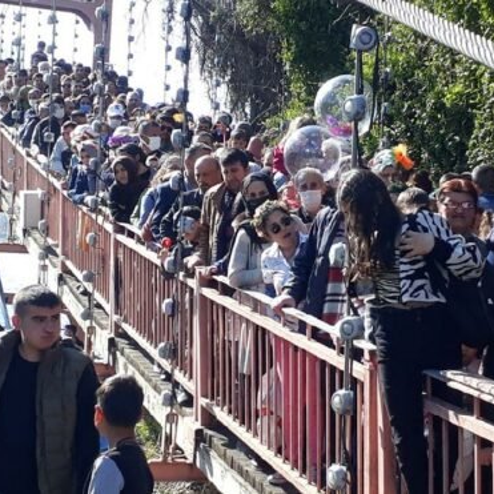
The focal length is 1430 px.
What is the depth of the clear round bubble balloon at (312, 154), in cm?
647.7
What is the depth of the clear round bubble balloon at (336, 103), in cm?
602.7
